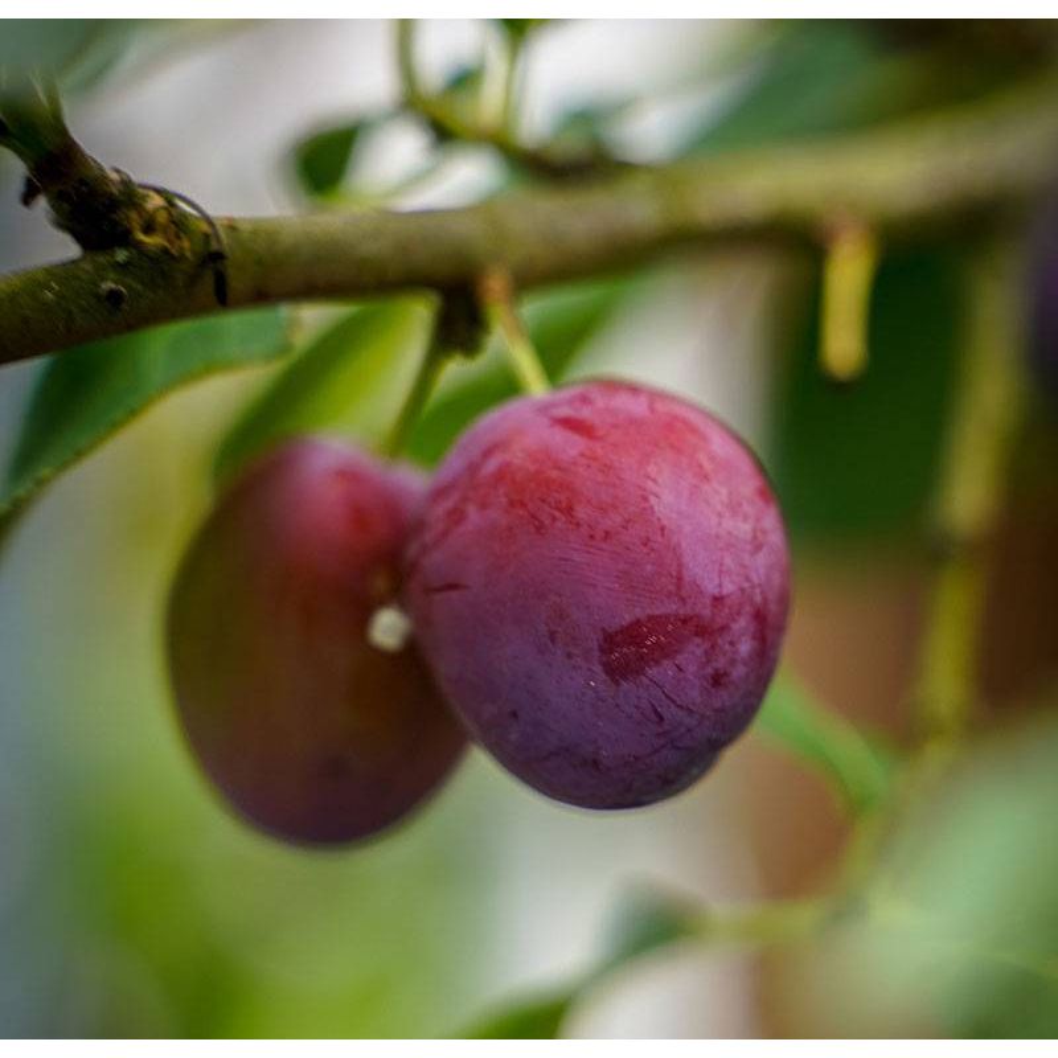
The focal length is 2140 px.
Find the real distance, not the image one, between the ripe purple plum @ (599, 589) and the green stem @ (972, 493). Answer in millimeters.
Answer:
113 millimeters
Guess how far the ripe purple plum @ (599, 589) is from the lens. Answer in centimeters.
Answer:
19.0 centimeters
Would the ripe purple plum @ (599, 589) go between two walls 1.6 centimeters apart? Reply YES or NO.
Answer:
NO
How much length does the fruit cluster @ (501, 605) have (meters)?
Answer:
0.058 meters
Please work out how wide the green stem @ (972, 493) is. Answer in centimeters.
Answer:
0.8 centimeters
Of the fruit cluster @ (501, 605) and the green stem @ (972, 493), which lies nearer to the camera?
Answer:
The fruit cluster
